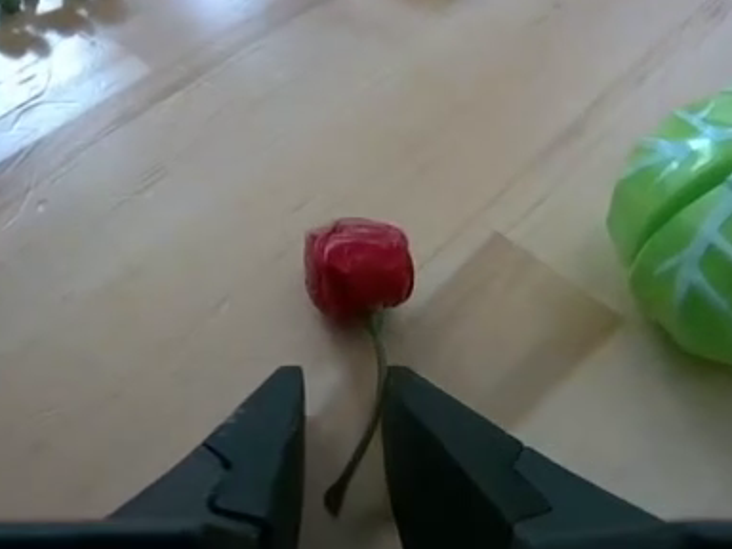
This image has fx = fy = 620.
Input: The surface at (239, 35) and the red cherry @ (361, 265): which is further from the camera?
[a] the red cherry @ (361, 265)
[b] the surface at (239, 35)
Output: [b]
Input: Tell me the distance from the viewpoint to the surface at (113, 178).
[a] 1 in
[b] 3 in
[c] 5 in
[d] 11 in
Output: [c]
Input: Where along the depth axis is the surface at (494, 162), counting from the camera?
[a] 6 in
[b] 3 in
Output: [a]
